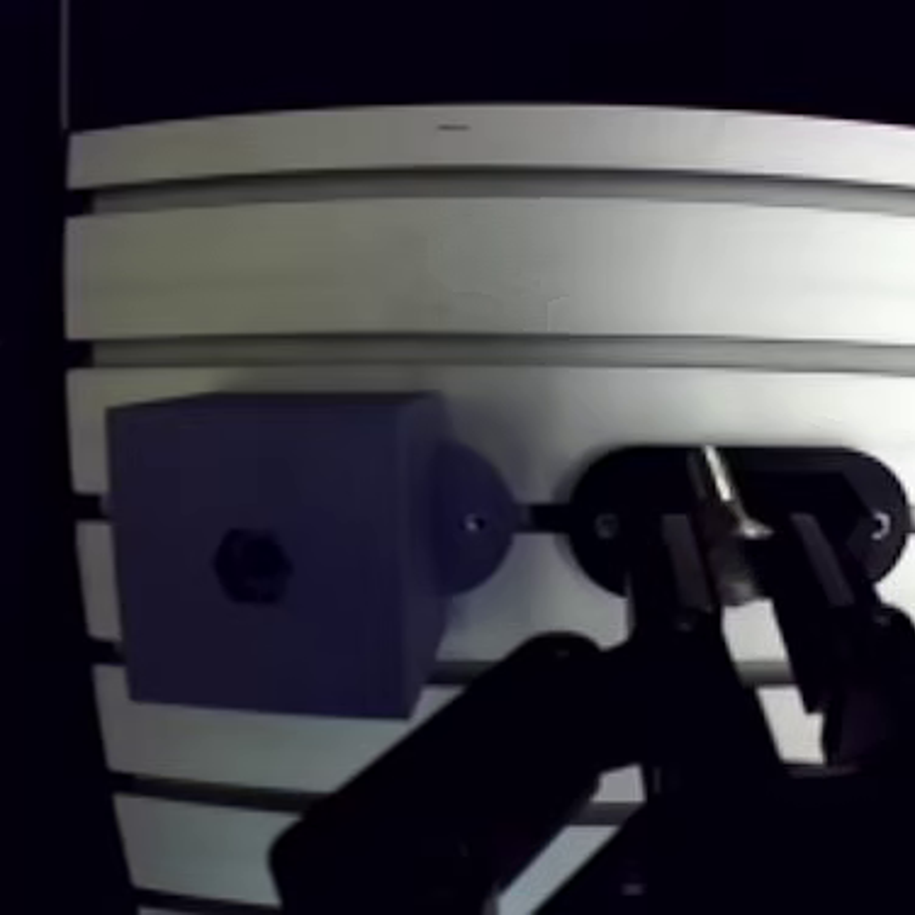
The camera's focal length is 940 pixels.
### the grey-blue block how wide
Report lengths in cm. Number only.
7.6

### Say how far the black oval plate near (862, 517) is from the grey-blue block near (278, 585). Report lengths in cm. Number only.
16.6

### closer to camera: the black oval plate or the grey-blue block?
grey-blue block

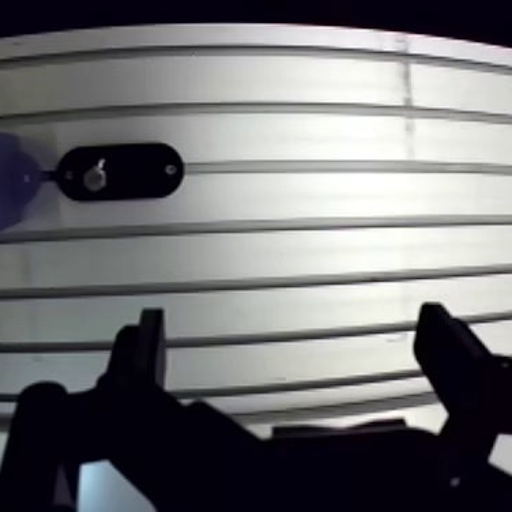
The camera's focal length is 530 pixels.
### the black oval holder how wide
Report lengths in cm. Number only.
4.5

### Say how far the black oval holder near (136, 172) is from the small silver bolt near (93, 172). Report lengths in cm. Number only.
5.0

